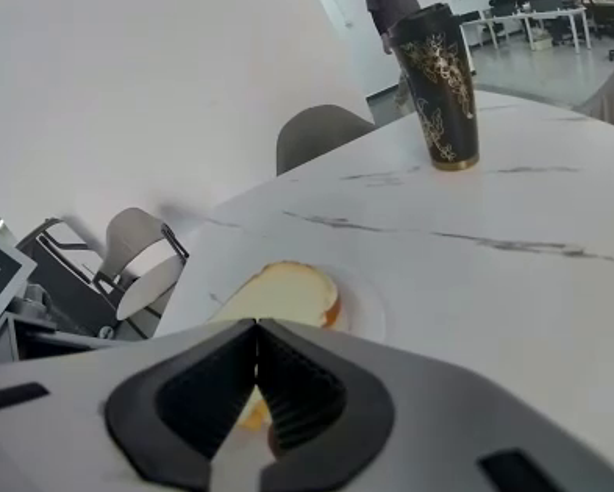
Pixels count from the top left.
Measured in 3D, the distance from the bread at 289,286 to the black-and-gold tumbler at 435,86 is 10.2 inches.
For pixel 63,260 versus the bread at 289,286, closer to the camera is the bread at 289,286.
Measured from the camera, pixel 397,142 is 16.0 inches away.
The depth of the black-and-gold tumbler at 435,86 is 8.4 inches.
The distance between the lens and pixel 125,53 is 30.7 inches.
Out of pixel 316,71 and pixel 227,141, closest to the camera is pixel 316,71.
